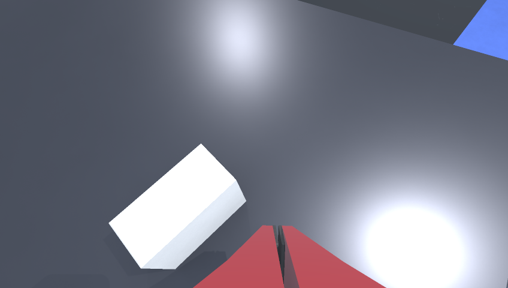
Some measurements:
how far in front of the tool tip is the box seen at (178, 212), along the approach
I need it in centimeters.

Close to 2.9 cm.

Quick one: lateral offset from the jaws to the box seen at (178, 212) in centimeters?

Probably 4.8 cm to the left.

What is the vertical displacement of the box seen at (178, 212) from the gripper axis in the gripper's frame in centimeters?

I'd say 0.2 cm up.

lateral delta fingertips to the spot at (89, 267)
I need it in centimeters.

About 11.7 cm to the left.

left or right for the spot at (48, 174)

Left, as far as I can tell.

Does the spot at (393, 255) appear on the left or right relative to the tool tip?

I'd say right.

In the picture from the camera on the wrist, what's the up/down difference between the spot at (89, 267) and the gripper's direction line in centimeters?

Jog 5.2 cm down.

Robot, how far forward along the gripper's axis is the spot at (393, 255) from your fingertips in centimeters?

It's 5.5 cm.

